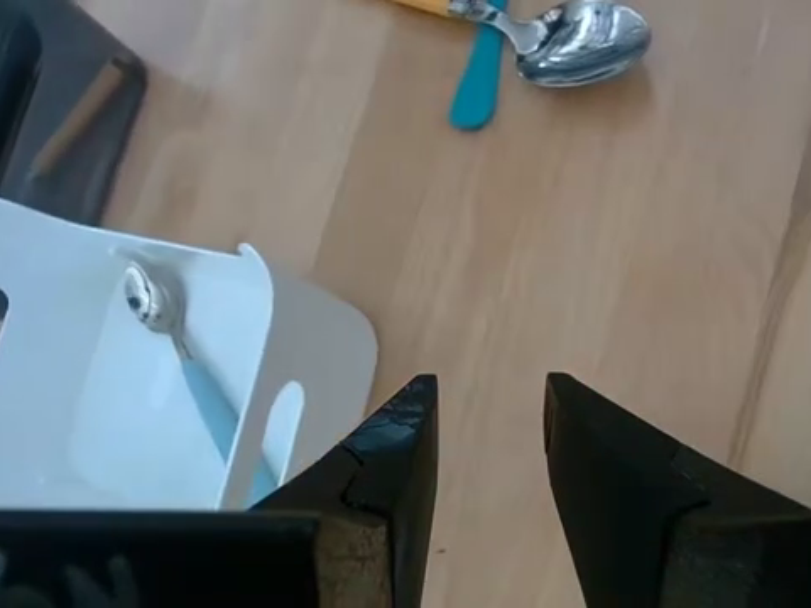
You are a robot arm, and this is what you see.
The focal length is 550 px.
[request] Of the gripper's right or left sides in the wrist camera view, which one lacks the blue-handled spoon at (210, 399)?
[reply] right
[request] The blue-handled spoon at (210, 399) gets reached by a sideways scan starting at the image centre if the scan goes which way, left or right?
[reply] left
